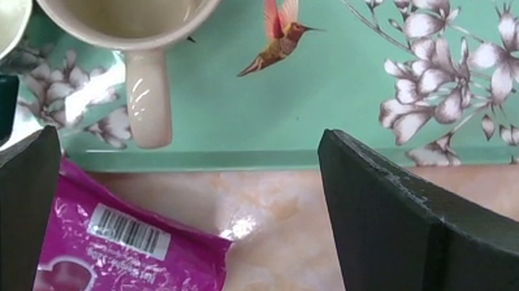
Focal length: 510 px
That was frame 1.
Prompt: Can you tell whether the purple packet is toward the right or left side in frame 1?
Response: left

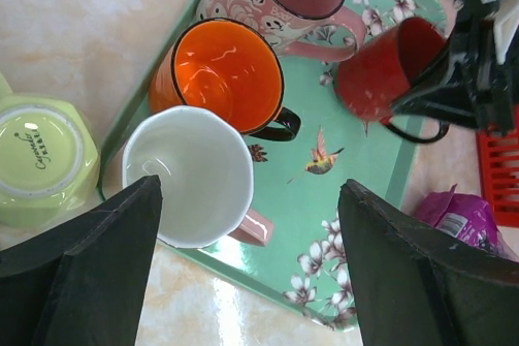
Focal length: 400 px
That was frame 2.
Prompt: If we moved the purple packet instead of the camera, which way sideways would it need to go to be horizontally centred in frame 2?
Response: left

